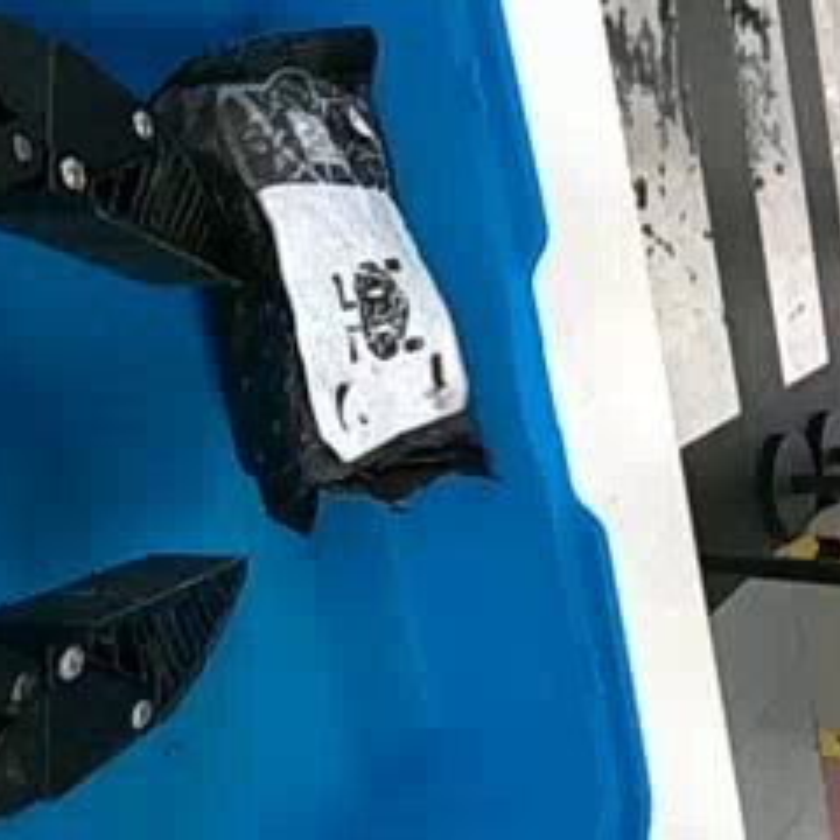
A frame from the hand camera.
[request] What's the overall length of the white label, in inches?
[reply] 2.7 inches.
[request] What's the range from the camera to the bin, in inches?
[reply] 10.6 inches.
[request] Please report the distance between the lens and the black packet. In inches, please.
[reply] 7.9 inches.
